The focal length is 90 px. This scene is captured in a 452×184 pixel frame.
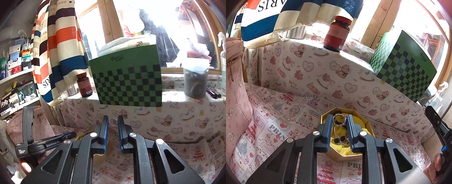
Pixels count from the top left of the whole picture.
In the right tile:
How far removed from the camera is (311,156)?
0.049m

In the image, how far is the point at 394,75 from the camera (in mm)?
170

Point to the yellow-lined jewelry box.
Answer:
(369, 127)

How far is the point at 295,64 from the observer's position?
222 millimetres

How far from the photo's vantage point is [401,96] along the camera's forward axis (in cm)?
21.8

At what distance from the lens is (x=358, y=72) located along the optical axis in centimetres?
20.8

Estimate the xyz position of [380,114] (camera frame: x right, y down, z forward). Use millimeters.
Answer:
(146, 70, 273)

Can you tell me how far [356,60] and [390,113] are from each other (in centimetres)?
21.3

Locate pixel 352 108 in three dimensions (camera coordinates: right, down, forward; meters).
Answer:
(0.046, 0.045, 0.276)

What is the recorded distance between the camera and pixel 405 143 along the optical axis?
23.4 cm

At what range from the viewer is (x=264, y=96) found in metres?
0.189

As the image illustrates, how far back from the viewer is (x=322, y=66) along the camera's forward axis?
215mm

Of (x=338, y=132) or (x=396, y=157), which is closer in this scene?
(x=396, y=157)

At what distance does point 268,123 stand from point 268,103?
72 millimetres

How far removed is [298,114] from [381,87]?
0.741 ft

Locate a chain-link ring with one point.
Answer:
(339, 121)

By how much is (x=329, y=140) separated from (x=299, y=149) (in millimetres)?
30

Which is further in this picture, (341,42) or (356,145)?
(341,42)

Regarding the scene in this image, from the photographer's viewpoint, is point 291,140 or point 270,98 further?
point 270,98
